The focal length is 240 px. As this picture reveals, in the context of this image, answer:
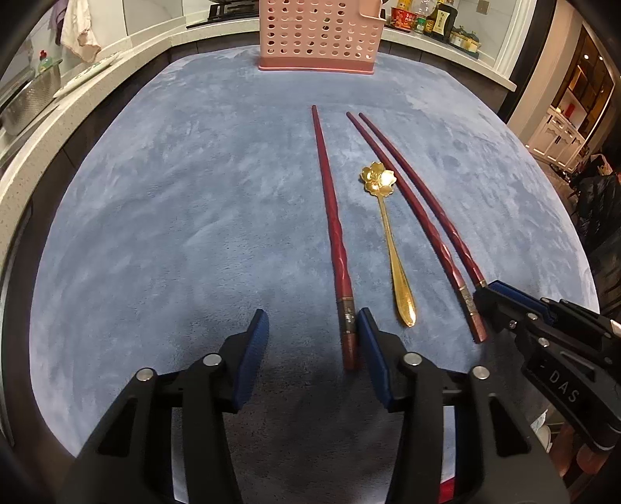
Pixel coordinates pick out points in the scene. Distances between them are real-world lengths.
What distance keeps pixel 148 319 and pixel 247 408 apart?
7.6 cm

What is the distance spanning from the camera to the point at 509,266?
0.481ft

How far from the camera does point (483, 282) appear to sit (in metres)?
0.135

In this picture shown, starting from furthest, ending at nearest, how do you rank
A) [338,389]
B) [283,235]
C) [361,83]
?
[361,83] > [283,235] > [338,389]

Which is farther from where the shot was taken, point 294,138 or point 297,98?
point 297,98

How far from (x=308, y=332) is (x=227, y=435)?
0.072 m

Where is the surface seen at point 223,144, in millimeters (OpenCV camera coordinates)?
(-76, -94, 183)

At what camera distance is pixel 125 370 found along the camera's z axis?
0.096m

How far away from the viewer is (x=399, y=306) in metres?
0.125

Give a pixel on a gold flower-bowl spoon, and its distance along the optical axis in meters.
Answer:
[388,232], 0.151 meters

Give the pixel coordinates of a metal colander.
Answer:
(33, 97)

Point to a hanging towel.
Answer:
[79,30]

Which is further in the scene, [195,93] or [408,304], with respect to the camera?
[195,93]

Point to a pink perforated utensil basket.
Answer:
[320, 35]

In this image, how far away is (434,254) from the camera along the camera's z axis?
14.6cm

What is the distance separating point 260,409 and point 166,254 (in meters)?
0.107

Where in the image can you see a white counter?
(51, 116)

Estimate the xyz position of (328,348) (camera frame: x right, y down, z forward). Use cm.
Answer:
(0.9, 5.0, 11.6)

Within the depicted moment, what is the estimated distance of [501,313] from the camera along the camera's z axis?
4.24 inches

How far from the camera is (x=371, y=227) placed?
0.152 meters

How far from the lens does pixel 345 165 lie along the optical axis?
17.8 centimetres

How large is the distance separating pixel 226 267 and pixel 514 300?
0.571 ft
